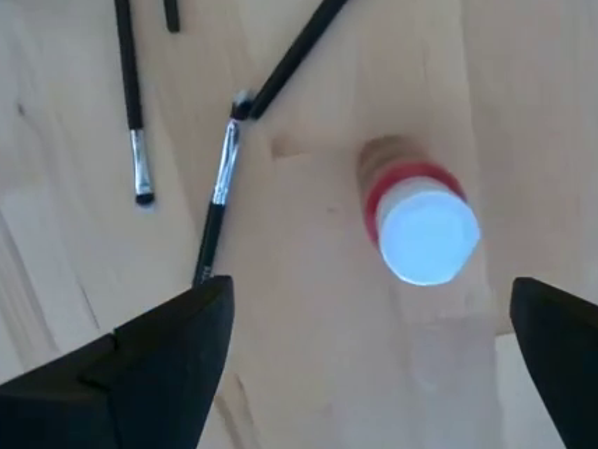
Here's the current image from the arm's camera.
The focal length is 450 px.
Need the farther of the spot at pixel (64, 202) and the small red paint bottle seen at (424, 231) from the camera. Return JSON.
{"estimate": "spot at pixel (64, 202)"}
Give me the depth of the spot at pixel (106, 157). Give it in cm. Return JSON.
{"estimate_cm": 22}
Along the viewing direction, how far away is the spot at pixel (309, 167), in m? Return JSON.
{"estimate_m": 0.22}
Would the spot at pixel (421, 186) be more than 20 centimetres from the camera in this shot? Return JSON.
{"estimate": false}
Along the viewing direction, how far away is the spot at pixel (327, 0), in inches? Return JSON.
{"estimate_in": 7}
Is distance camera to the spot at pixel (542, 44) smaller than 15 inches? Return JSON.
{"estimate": true}
